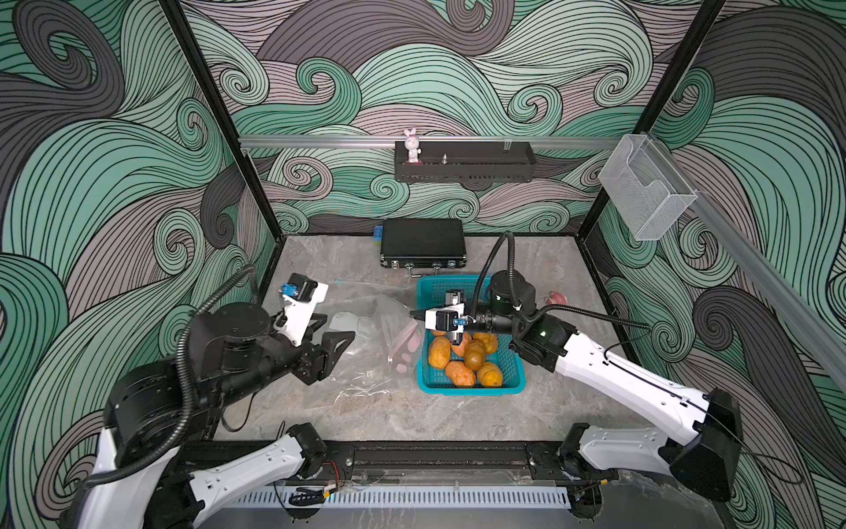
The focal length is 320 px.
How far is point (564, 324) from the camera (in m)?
0.533
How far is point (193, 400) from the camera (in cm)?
32.5
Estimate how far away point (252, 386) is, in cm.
38.4
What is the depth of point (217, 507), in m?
0.498
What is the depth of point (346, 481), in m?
0.719
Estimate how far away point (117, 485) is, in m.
0.328
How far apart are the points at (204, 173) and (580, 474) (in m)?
1.139
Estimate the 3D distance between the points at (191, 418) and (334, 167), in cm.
87.9
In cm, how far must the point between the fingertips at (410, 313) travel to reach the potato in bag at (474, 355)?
30.1
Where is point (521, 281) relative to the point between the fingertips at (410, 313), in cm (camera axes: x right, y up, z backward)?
18.4, 6.9, 10.7
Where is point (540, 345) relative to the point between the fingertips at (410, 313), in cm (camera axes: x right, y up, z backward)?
20.9, -3.2, 12.1
